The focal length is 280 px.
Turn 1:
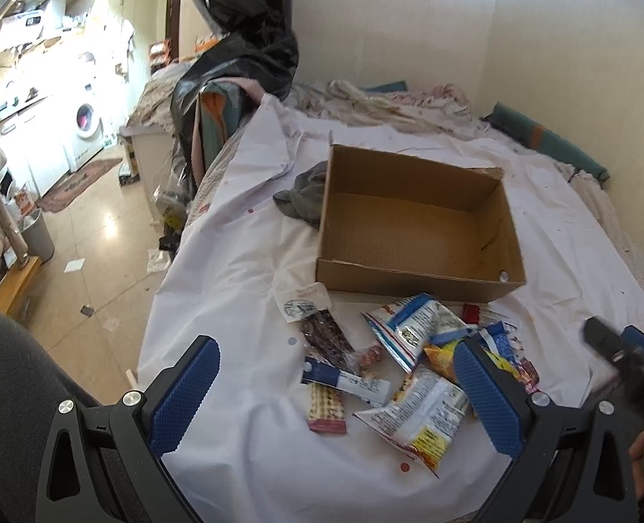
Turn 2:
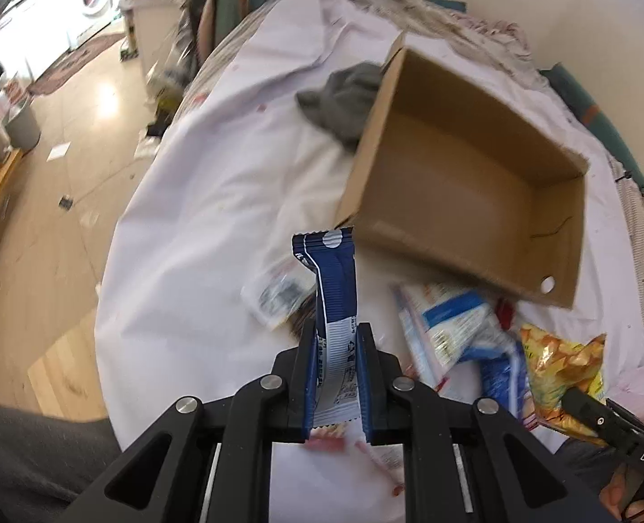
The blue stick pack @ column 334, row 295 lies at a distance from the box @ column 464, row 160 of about 296 mm.
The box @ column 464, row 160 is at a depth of 305 mm.
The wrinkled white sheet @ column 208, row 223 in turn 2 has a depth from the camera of 254 mm.
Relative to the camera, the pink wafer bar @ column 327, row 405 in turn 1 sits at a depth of 249 mm.
